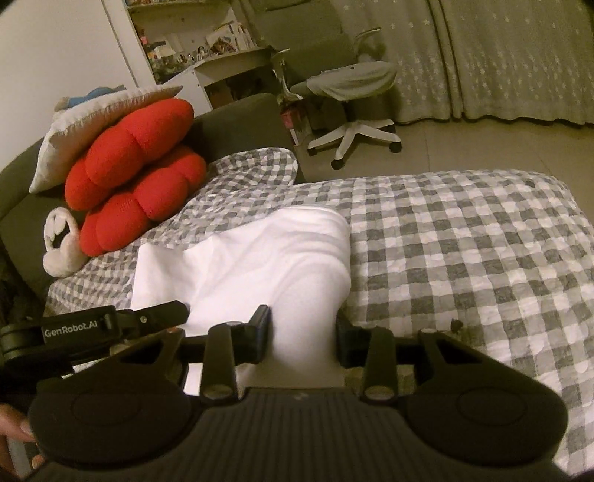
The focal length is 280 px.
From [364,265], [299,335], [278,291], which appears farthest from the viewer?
[364,265]

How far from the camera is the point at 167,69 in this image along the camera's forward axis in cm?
104.6

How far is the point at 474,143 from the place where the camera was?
1142 mm

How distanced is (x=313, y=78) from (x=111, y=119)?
94.4cm

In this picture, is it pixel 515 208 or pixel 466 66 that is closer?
pixel 515 208

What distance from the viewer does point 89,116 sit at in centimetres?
39.1

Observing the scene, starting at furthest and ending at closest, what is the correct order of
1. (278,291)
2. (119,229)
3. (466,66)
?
(466,66) > (119,229) > (278,291)

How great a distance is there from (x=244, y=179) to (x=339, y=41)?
123.4 cm

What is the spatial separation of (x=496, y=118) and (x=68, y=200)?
6.913ft

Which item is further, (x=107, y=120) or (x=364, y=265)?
(x=107, y=120)

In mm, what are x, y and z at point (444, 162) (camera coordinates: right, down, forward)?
(665, -386, 1087)

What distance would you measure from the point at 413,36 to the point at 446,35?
0.203 m

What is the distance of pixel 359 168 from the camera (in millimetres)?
1260

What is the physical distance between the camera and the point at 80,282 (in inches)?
17.29

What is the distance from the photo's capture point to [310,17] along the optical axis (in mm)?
1163

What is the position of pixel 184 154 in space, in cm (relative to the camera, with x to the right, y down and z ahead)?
(-25.1, -20.5, 54.9)

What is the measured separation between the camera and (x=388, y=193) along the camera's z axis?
12.48 inches

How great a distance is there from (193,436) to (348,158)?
4.773ft

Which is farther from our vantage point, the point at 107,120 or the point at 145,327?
the point at 107,120

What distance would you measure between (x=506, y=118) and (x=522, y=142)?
0.904 ft

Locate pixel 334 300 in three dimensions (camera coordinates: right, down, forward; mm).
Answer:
(18, 26, 136)

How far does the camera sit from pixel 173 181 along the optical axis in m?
0.498

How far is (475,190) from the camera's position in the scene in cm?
25.7
